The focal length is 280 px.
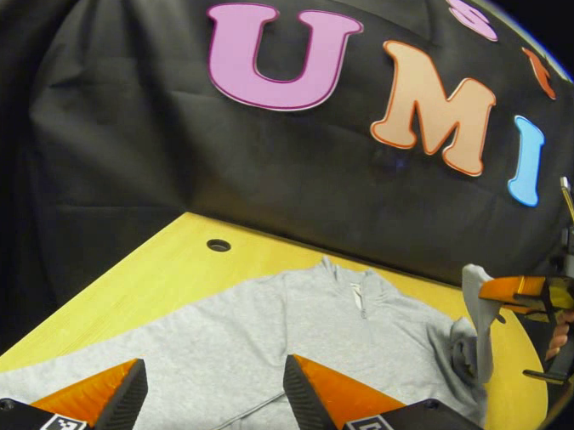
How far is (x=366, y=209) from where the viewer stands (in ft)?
2.008

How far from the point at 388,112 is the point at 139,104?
0.554m

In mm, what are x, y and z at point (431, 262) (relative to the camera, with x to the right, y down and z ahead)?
(392, 123, 643)

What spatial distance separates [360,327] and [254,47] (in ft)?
2.114

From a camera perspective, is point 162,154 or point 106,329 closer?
point 106,329

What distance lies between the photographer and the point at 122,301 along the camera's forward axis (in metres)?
0.317

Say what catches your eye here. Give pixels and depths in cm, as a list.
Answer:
- yellow table (160, 274): 40.1 cm
- grey garment (262, 342): 31.6 cm

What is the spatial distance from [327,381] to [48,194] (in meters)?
0.721

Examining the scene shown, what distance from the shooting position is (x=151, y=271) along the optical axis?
40.4 centimetres

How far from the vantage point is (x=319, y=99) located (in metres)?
0.529

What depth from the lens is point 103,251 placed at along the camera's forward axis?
591mm

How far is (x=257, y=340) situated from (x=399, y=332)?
0.262 m

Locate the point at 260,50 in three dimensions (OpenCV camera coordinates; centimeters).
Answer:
(-2.7, -40.6, 49.0)

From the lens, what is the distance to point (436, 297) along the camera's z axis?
579mm

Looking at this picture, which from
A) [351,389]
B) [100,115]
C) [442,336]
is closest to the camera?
[351,389]

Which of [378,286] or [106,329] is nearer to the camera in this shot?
[106,329]

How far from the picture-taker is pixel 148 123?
54.3 centimetres

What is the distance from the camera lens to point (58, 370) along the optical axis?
16.8cm
